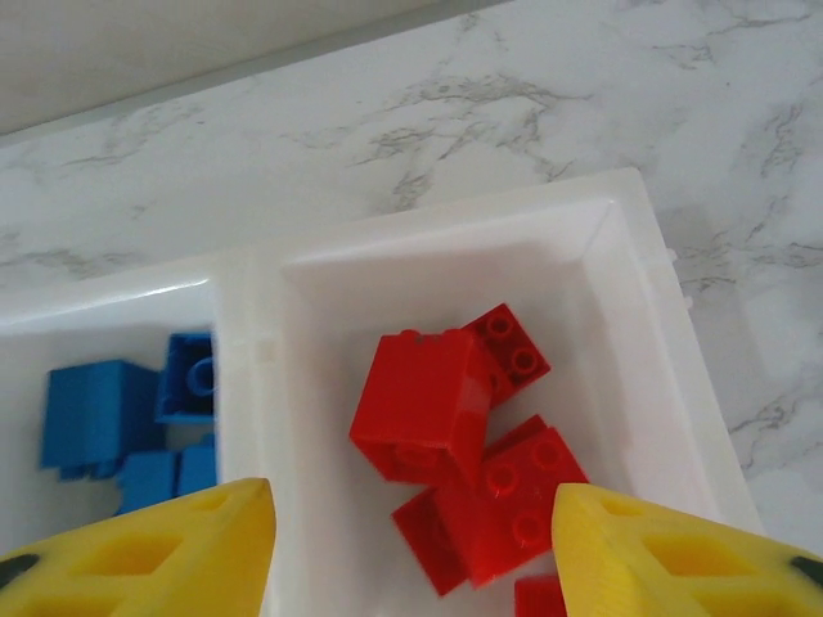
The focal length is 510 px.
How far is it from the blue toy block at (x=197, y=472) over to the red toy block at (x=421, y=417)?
roughly 0.090m

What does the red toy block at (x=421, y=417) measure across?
About 0.043m.

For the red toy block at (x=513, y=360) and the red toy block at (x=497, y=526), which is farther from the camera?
Probably the red toy block at (x=513, y=360).

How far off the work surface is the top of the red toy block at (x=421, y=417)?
It reaches 0.067m.

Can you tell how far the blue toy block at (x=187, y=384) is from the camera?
It's about 0.183m away.

